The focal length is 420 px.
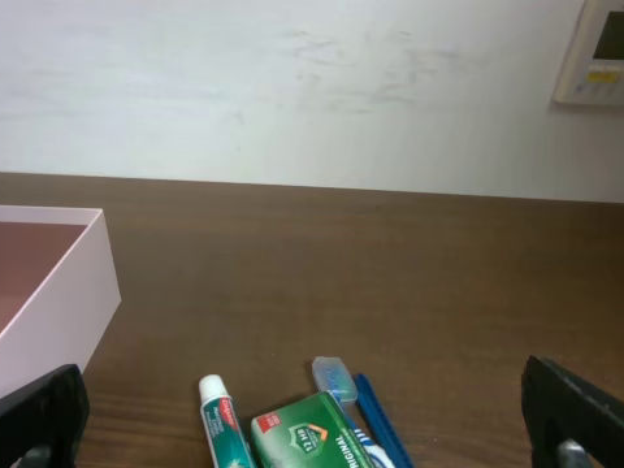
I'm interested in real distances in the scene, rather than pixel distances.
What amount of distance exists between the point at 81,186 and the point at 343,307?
429 mm

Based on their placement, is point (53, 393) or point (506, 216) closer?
point (53, 393)

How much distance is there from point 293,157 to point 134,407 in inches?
16.25

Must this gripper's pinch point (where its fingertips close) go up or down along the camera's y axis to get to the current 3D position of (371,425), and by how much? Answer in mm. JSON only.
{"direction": "down", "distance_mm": 91}

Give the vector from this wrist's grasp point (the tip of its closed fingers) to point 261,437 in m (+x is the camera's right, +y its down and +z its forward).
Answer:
(-0.024, 0.083, 0.147)

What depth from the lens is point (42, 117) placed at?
571mm

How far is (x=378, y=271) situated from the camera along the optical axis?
0.45m

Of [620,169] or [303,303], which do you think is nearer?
[303,303]

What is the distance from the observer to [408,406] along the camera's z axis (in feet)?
0.99

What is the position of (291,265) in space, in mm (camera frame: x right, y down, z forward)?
(-22, 34, 449)

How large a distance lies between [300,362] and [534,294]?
257mm

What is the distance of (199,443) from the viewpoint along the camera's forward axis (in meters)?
0.26

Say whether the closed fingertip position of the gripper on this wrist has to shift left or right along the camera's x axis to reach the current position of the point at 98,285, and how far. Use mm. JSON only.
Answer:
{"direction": "left", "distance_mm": 165}

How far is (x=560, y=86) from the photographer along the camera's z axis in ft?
1.85

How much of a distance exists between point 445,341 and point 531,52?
0.40 metres

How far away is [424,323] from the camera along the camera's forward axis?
382 mm

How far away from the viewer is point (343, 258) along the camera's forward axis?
18.50 inches

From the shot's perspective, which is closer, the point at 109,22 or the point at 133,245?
the point at 133,245

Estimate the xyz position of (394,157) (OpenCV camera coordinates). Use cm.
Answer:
(11.8, -11.0, 61.5)

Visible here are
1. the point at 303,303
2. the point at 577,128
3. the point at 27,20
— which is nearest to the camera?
the point at 303,303

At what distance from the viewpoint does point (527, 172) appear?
63.1cm

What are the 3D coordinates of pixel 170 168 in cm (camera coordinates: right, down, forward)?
(-21.0, -9.8, 61.5)

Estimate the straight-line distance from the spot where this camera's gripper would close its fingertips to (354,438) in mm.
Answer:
172

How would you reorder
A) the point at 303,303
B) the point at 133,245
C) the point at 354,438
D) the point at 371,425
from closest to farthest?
the point at 354,438
the point at 371,425
the point at 303,303
the point at 133,245

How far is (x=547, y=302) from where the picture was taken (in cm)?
42.5

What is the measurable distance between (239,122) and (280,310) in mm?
309

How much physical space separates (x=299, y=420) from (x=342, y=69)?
1.457 ft
